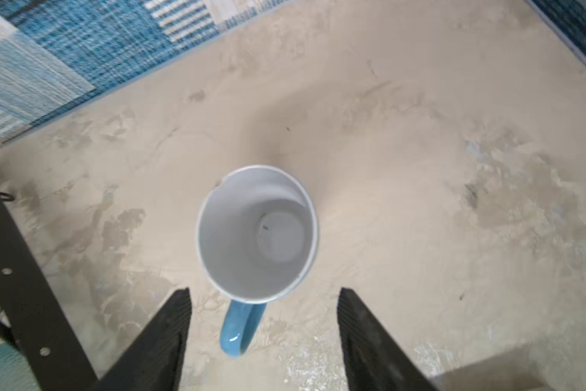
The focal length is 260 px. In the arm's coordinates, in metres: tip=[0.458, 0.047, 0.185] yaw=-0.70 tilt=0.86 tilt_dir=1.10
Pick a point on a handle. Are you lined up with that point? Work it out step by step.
Handle: pixel (242, 318)
Going straight down, the gripper lands at: (292, 293)
Offset right in the picture ≈ -0.037 m
Offset up in the picture ≈ -0.017 m
Picture right, in the arm's axes = (cos(yaw), sin(yaw)) = (cos(-0.70), sin(-0.70)) = (0.765, -0.644)
Picture up, in the arm's axes = (-sin(yaw), cos(yaw)) = (0.644, 0.765)
Move = offset right · picture right + offset up · picture up = -0.037 · (0.765, -0.644) + (-0.017) · (0.644, 0.765) = (-0.039, 0.011) m
Target = tip + move = (0.458, 0.047) + (-0.039, 0.011) = (0.419, 0.058) m
Distance to move = √((-0.039)² + 0.011²) = 0.041 m
Lined up (within 0.02 m)? 0.041 ≥ 0.02, so no
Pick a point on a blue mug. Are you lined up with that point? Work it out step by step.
Blue mug: pixel (268, 237)
Going straight down, the gripper lands at: (292, 293)
Offset right in the picture ≈ -0.040 m
Offset up in the picture ≈ 0.040 m
Picture right, in the arm's axes = (cos(yaw), sin(yaw)) = (cos(-0.70), sin(-0.70)) = (0.765, -0.644)
Picture up, in the arm's axes = (-sin(yaw), cos(yaw)) = (0.644, 0.765)
Move = offset right · picture right + offset up · picture up = -0.040 · (0.765, -0.644) + 0.040 · (0.644, 0.765) = (-0.005, 0.056) m
Target = tip + move = (0.458, 0.047) + (-0.005, 0.056) = (0.453, 0.103) m
Distance to move = √((-0.005)² + 0.056²) = 0.056 m
Lined up (within 0.02 m)? 0.056 ≥ 0.02, so no
